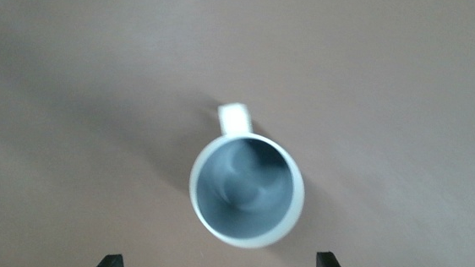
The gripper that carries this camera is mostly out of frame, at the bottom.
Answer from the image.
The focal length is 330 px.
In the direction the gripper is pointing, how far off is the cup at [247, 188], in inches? 6.6
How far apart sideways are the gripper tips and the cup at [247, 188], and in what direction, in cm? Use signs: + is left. -1.7
